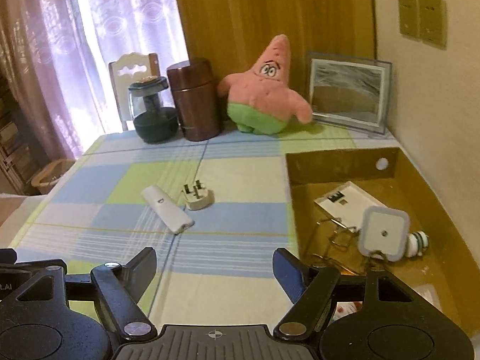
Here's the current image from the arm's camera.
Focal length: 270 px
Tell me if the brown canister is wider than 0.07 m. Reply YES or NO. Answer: YES
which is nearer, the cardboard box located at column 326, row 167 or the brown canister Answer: the cardboard box
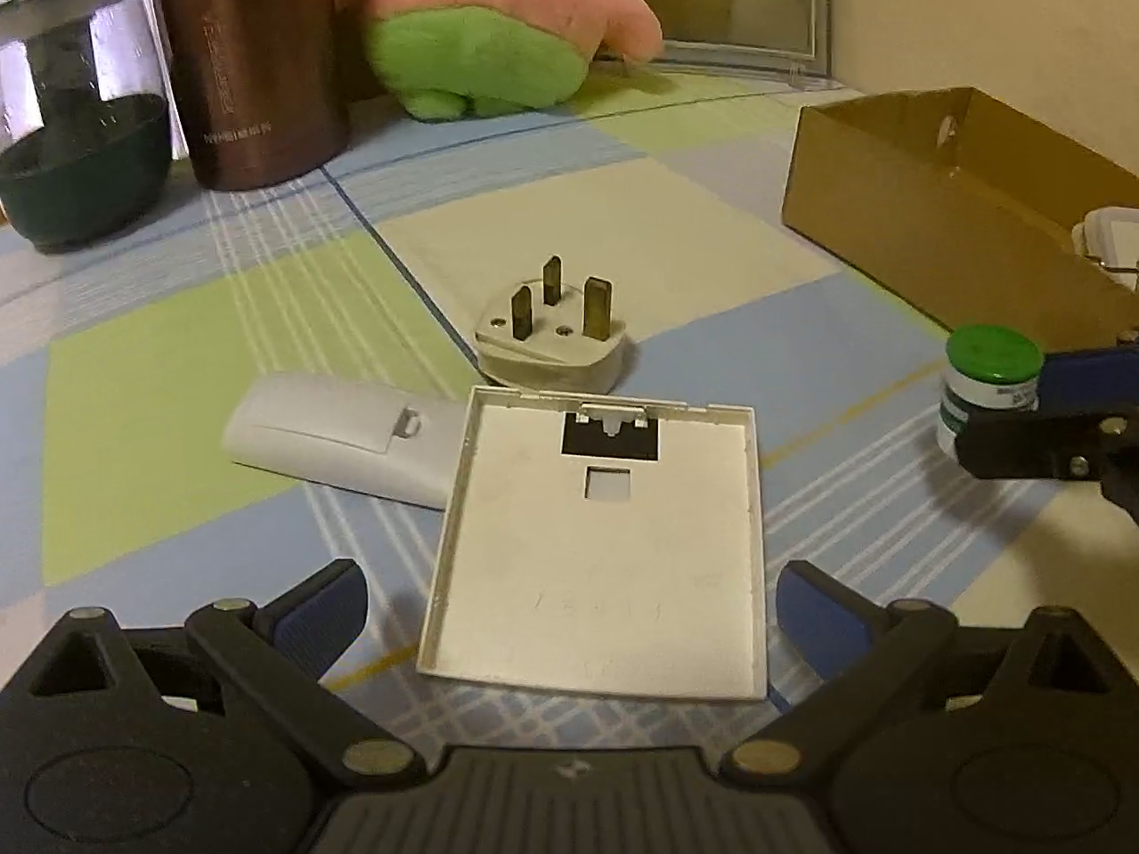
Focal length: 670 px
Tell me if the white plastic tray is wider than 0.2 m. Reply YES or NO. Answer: NO
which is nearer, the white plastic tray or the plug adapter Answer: the white plastic tray
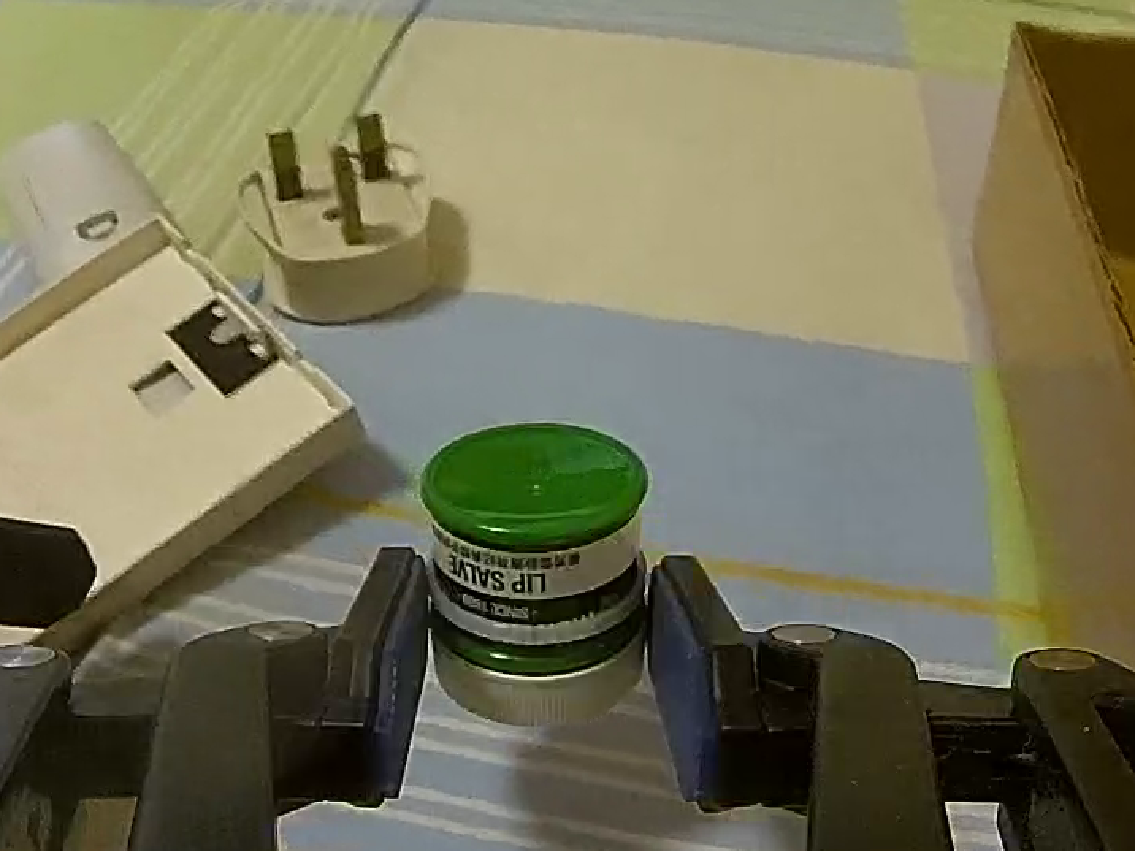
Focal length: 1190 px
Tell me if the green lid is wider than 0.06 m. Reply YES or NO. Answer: NO
